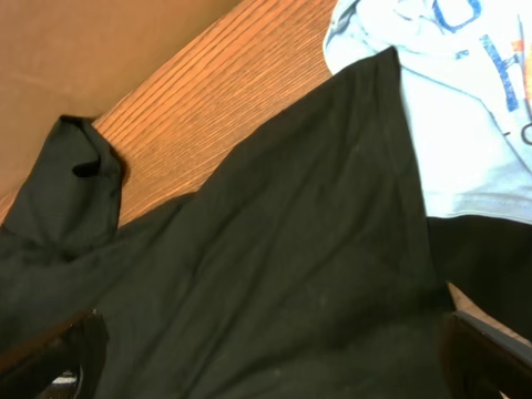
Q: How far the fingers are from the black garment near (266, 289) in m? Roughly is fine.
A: 0.23 meters
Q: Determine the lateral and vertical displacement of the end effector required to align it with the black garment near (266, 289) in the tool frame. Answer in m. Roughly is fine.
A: left: 0.01 meters, down: 0.14 meters
